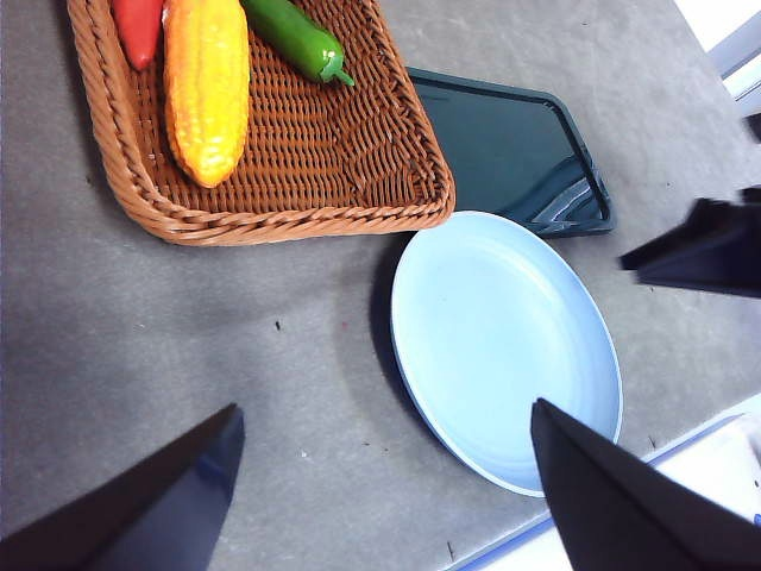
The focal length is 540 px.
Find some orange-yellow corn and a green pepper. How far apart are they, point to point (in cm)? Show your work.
Orange-yellow corn: pixel (205, 30), depth ≈ 29.7 cm
Green pepper: pixel (310, 48), depth ≈ 36.1 cm
Difference in the image plane ≈ 5.2 cm
Depth difference = 36.1 − 29.7 = 6.4 cm
Straight-line distance = √(difference in the image plane² + depth difference²) = √(5.2² + 6.4²) = 8.2 cm
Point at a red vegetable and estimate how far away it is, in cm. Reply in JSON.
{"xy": [144, 23], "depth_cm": 30.8}
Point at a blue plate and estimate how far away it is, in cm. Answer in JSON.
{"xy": [497, 326], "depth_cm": 40.2}
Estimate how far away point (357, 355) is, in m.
0.331
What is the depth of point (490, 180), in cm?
47.1
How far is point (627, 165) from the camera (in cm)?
62.2
